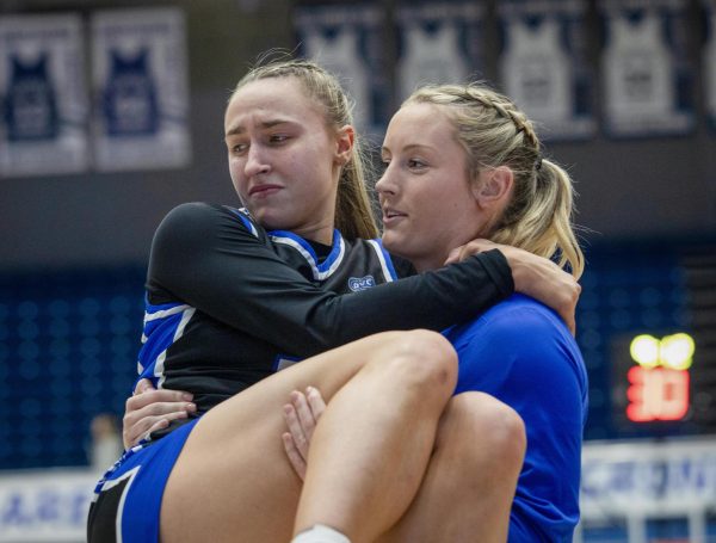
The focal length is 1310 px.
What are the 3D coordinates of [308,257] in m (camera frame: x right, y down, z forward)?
(-0.11, -0.03, 3.02)

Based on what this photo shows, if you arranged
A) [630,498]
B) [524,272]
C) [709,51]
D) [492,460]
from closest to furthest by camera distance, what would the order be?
[492,460] → [524,272] → [630,498] → [709,51]

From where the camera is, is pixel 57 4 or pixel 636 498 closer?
pixel 636 498

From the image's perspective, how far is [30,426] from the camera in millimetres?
12359

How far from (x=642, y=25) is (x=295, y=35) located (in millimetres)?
3096

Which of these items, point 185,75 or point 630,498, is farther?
point 185,75

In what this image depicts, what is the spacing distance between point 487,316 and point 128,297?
10050 mm

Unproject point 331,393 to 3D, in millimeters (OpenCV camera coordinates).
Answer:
(-49, 223, 2391)

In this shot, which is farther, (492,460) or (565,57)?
(565,57)

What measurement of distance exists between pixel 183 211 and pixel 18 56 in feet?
30.9

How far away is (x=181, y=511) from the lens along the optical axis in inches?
97.9

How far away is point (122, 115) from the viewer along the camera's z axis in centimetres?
1178

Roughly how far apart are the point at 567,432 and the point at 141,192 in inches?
386

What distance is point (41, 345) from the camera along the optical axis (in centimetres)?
1244

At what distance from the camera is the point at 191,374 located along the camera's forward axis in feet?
9.23

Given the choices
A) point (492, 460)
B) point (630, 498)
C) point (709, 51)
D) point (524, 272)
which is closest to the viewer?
point (492, 460)

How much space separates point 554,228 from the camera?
301 centimetres

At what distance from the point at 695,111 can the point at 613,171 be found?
89cm

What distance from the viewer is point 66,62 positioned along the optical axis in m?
11.8

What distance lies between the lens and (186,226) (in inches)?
114

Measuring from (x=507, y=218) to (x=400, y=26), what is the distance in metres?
8.87

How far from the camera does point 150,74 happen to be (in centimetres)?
1175

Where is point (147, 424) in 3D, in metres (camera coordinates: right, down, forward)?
(-0.45, 0.32, 2.78)
